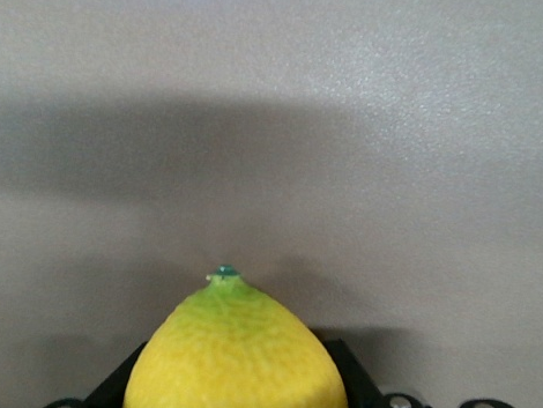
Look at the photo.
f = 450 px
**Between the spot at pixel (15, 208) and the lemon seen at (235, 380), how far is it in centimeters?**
9.7 centimeters.

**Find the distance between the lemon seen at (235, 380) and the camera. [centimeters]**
9.8 centimeters.

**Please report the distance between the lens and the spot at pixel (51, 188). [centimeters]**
14.5 centimeters.

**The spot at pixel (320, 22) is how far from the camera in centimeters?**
13.3 centimeters.

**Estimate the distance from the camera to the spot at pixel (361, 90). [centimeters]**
13.6 centimeters.

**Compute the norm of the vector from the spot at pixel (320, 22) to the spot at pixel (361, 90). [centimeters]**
2.4 centimeters.

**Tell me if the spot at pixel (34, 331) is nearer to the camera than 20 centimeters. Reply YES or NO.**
YES.

